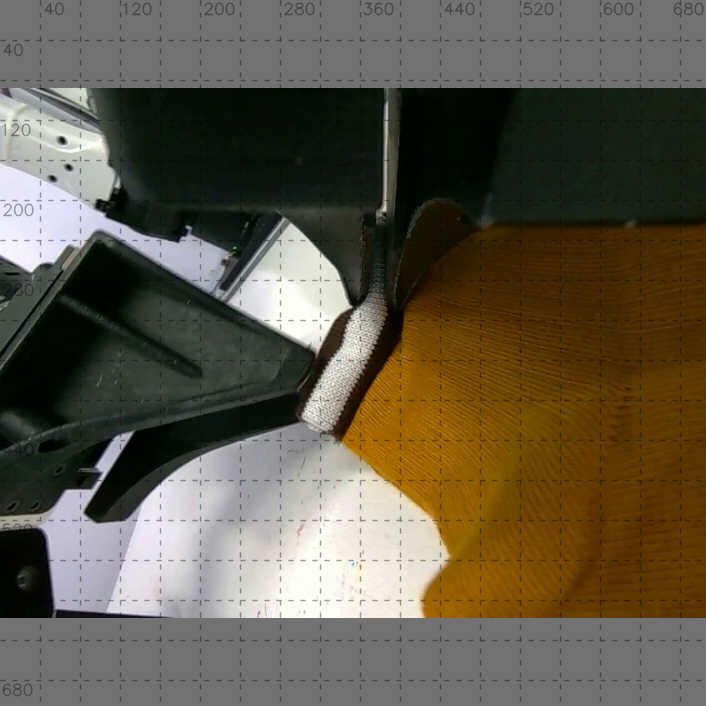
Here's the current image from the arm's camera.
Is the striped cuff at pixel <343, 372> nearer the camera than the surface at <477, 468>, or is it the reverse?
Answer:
the surface at <477, 468>
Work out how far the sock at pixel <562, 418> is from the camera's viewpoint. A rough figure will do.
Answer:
around 0.08 m
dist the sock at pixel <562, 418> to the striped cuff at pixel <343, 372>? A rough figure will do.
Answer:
around 0.07 m
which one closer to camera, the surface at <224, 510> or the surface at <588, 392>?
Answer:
the surface at <588, 392>
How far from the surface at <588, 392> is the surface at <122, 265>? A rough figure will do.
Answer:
around 0.14 m
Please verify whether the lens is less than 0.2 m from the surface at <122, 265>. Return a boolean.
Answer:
true
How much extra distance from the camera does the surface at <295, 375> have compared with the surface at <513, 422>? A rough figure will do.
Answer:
around 0.04 m
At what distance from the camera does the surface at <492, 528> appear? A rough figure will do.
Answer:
around 0.08 m
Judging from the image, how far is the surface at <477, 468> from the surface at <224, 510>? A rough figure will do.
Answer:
around 0.21 m
